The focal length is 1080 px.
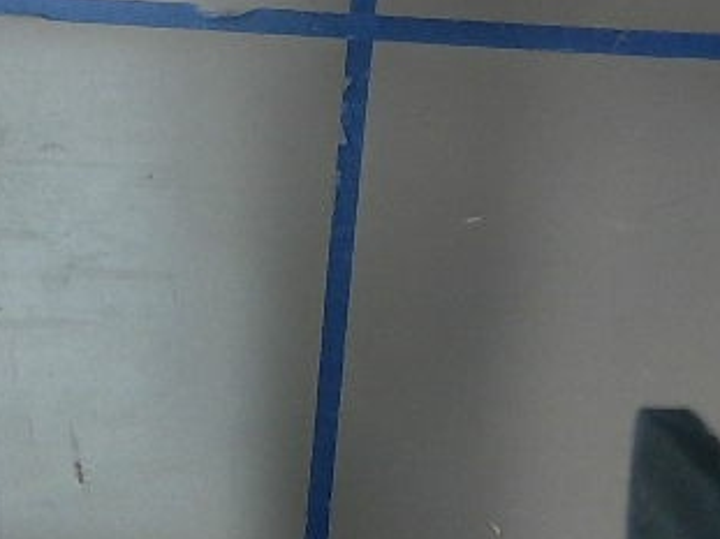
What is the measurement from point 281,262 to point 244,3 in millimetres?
104

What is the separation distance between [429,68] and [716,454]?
30.3cm

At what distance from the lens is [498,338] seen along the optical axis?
45.6 centimetres

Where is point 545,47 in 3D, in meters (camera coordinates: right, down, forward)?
(0.071, -0.086, 0.423)

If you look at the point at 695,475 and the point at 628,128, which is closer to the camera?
the point at 695,475

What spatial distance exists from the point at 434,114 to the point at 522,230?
0.059m

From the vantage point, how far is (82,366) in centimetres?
44.2

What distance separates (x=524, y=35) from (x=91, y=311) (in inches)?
8.01

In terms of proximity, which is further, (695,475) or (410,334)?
(410,334)

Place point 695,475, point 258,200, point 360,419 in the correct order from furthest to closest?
point 360,419, point 258,200, point 695,475

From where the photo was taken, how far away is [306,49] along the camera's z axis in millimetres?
414

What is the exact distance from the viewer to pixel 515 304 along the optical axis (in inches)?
17.80

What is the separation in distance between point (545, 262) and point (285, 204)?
10.7 centimetres

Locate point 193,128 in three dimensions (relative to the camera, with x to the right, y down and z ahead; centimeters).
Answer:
(-6.5, -5.5, 41.8)

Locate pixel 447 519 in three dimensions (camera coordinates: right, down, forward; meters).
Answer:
(0.036, 0.105, 0.477)

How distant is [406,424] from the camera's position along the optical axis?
18.22 inches

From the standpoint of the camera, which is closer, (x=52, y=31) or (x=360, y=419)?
(x=52, y=31)

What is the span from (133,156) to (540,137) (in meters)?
0.160

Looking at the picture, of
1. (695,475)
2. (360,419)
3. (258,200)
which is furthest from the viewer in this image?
(360,419)

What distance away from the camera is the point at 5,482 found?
0.454 metres

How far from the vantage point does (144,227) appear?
42.8cm

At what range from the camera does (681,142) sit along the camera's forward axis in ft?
1.442

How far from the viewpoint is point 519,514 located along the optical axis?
0.480m
